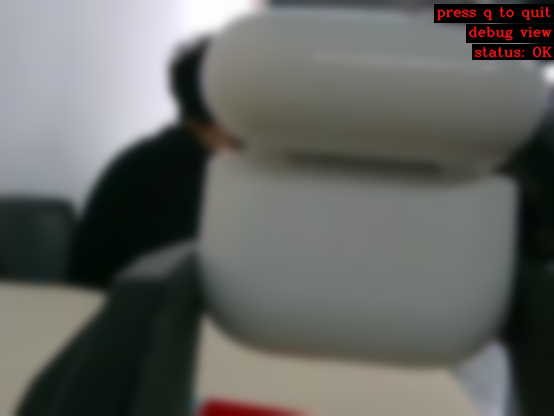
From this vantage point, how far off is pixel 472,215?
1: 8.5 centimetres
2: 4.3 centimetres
1
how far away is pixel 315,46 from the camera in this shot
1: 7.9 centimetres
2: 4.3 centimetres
1
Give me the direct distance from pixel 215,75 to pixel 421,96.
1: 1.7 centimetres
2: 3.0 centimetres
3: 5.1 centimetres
2
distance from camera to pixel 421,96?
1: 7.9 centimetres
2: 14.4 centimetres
1
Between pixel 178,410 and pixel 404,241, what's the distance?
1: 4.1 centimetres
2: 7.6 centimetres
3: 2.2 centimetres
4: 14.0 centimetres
1
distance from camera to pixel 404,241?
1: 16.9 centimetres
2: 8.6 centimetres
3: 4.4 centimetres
2
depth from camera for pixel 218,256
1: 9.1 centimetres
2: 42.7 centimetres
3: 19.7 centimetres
1
